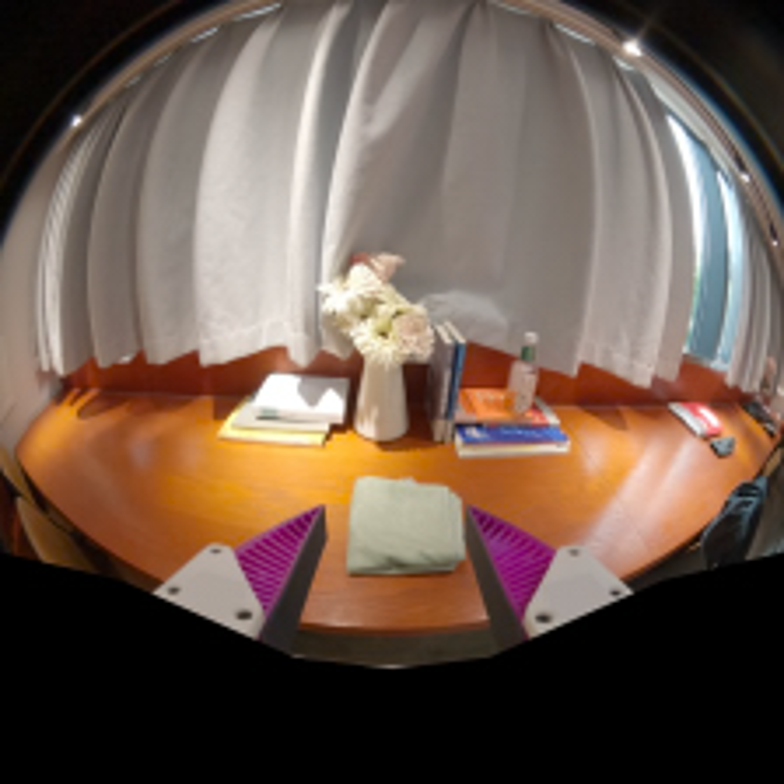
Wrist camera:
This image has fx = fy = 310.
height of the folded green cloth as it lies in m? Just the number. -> 0.033
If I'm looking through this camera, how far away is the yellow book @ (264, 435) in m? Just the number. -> 0.667
